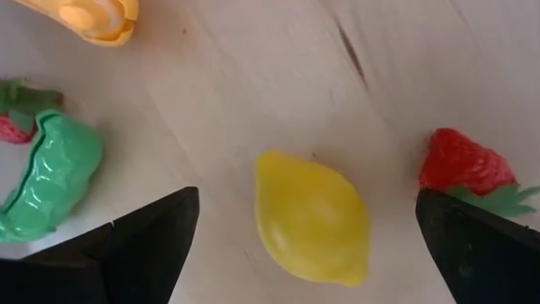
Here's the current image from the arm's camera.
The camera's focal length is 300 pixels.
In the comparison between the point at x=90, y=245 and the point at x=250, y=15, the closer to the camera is the point at x=90, y=245.
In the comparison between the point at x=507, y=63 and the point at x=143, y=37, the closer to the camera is the point at x=507, y=63.
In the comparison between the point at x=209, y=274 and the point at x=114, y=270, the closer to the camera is the point at x=114, y=270.
